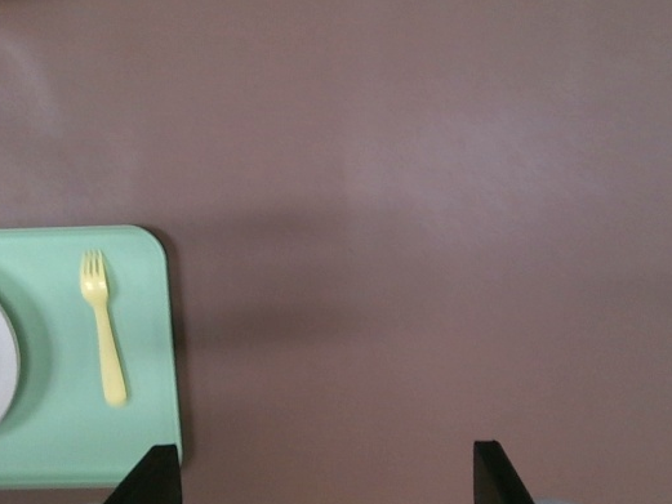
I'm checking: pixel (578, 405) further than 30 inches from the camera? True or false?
False.
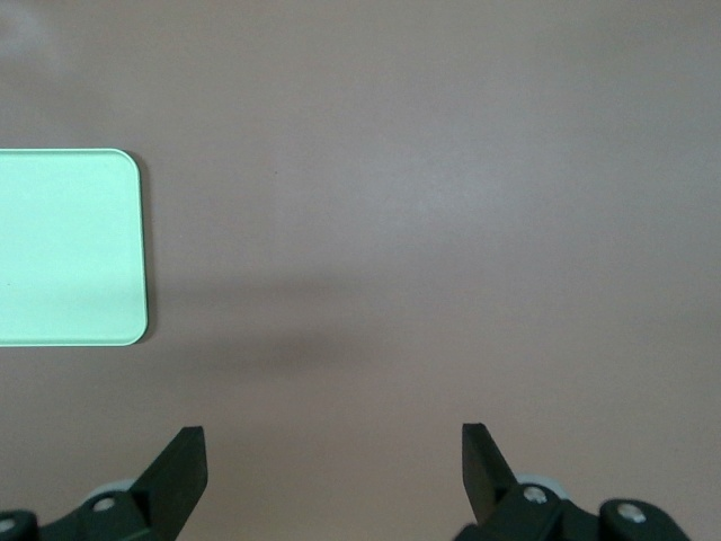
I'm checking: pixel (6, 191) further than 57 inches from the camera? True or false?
False.
